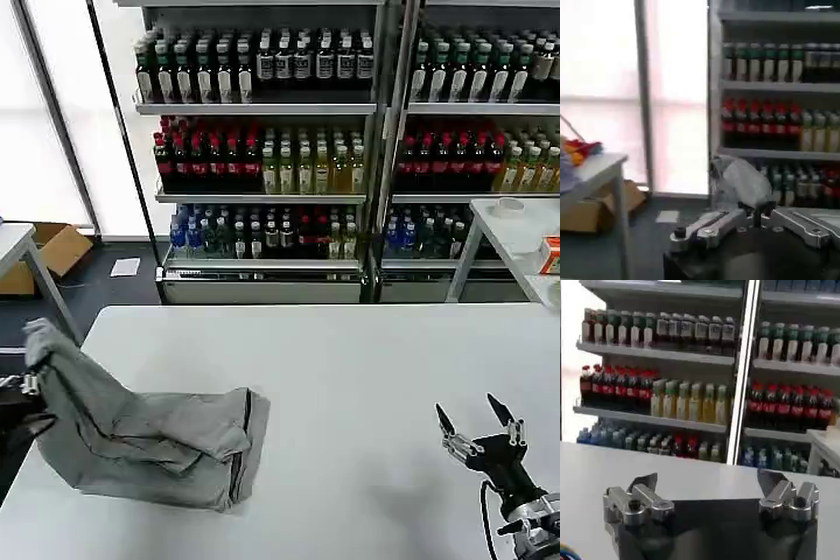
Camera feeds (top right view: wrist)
Prompt: Checking: how far is the spot at 567,12 from my camera right now?
[1] 4.26 m
[2] 2.07 m
Response: [2]

Prompt: Along the viewing direction, how far away is the spot at 582,74?
[1] 1.35 m
[2] 2.16 m
Response: [2]

Prompt: Which of the spot at 585,19 and the spot at 634,239 is at the front, depth-wise?
[1] the spot at 585,19
[2] the spot at 634,239
Response: [2]

Prompt: What depth does the camera see the spot at 723,109 at?
[1] 2.50 m
[2] 1.38 m
[3] 4.52 m
[4] 0.76 m
Response: [2]

Prompt: What is the true 3D distance from the spot at 723,109 to the spot at 585,19?
[1] 0.16 m
[2] 0.67 m
[3] 0.32 m
[4] 1.39 m
Response: [4]

